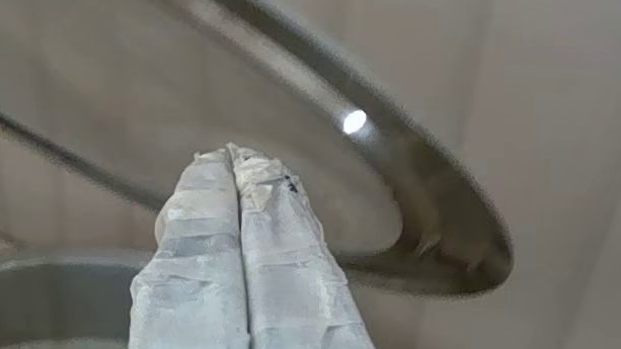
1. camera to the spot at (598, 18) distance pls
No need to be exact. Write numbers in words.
Thirty-one centimetres
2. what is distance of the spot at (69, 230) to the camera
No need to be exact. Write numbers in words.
Fifty-three centimetres
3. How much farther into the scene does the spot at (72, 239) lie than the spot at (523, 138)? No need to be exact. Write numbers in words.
Nineteen centimetres
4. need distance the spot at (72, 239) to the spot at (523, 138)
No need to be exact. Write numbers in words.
Thirty-seven centimetres
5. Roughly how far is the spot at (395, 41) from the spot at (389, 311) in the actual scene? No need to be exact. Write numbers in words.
Seventeen centimetres
